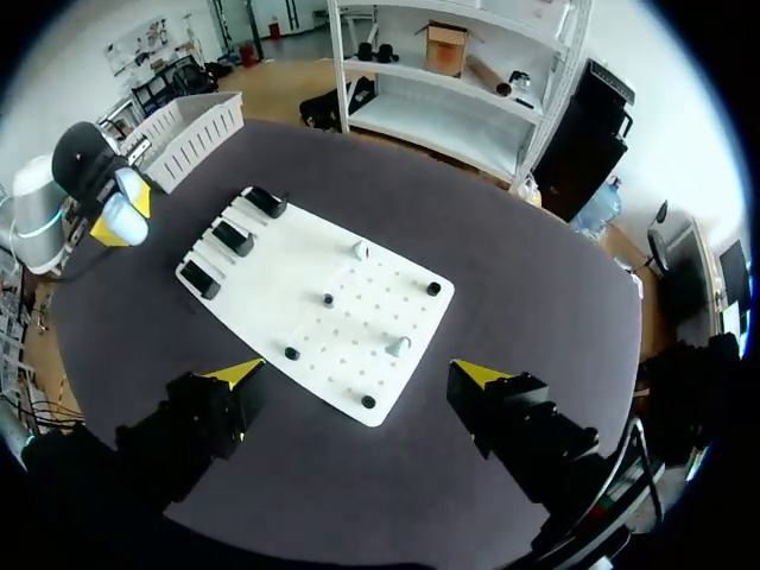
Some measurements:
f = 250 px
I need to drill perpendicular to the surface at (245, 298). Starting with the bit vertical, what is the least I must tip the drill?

About 1°

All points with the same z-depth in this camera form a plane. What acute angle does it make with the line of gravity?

About 67°

